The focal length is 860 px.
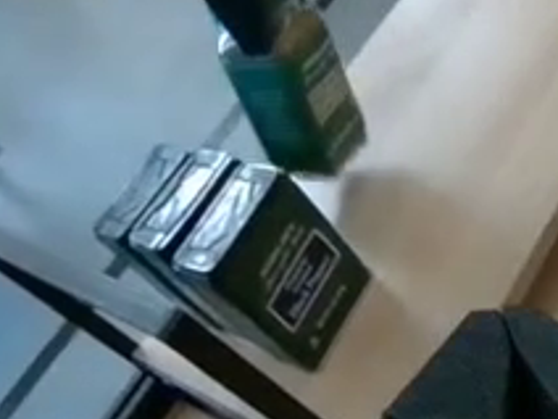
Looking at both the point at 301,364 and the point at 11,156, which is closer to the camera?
the point at 301,364

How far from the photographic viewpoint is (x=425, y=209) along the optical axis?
1.398 ft

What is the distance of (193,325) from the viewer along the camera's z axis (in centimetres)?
25.7

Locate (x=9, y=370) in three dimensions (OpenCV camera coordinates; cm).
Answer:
(-64.2, 39.1, 220.2)

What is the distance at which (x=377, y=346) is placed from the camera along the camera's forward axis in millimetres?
389

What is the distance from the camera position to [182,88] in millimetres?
2673

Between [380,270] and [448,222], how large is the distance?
0.04 metres

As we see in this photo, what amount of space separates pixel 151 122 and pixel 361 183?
7.317ft

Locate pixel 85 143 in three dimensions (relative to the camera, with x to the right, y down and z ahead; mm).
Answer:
(-587, -206, 2783)

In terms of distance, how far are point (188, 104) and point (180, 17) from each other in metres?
0.56

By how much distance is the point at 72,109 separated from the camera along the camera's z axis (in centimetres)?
300.9

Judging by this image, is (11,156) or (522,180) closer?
(522,180)

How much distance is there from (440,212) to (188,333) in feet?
0.65

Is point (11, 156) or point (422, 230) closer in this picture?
point (422, 230)

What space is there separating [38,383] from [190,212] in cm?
182.9

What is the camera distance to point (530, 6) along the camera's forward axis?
483 millimetres

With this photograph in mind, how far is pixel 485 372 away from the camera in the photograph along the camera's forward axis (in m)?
0.08

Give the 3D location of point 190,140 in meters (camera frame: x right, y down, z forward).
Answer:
(-0.234, -0.191, 2.444)

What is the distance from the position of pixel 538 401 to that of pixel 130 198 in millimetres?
359

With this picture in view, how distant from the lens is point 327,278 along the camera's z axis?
1.290 feet

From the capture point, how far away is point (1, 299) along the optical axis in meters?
2.45
